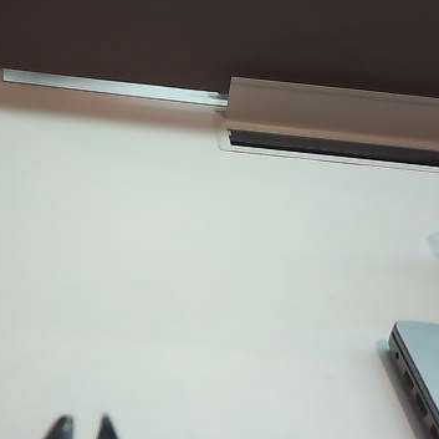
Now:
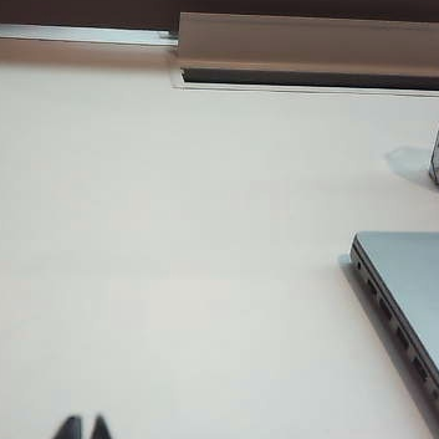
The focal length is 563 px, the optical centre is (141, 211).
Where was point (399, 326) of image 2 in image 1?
[435, 424]
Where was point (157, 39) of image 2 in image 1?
[207, 98]
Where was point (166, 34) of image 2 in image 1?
[215, 94]
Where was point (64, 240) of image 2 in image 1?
[109, 301]
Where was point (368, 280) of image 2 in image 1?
[406, 372]
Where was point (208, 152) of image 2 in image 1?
[251, 220]
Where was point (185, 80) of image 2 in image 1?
[232, 142]
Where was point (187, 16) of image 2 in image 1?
[237, 81]
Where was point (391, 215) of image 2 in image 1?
[431, 303]
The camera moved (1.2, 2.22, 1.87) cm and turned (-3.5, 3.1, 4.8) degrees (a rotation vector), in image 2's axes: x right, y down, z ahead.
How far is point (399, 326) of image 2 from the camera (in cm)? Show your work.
Same point in image 1: (435, 424)
Lens distortion: small
Corrected for the turn = (435, 424) rotated by (3.5, -3.1, -4.8) degrees = (407, 358)
Disparity in y = 358 − 326 = 32 px
Pixels from centre = 358 − 211 = 147 px
Depth = (focal length × move down − pixels from centre × move ahead) ÷ disparity = (563 × 2.22 − 147 × 1.87) ÷ 32 = (1249.86 − 274.89) ÷ 32 = 974.97 ÷ 32 = 30.5 cm
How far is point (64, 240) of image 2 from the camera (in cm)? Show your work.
Same point in image 1: (109, 301)
Lens distortion: small
Corrected for the turn = (109, 301) rotated by (3.5, -3.1, -4.8) degrees = (85, 270)
Disparity in y = 270 − 240 = 30 px
Pixels from centre = 270 − 211 = 59 px
Depth = (focal length × move down − pixels from centre × move ahead) ÷ disparity = (563 × 2.22 − 59 × 1.87) ÷ 30 = (1249.86 − 110.33) ÷ 30 = 1139.53 ÷ 30 = 38.0 cm
